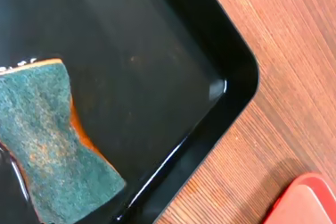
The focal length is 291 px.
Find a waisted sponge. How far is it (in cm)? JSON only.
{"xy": [44, 135], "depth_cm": 15.7}
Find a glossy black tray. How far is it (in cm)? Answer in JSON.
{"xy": [192, 61], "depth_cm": 24.0}
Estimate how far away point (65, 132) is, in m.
0.164
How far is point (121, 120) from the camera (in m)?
0.208
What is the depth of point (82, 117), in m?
0.193
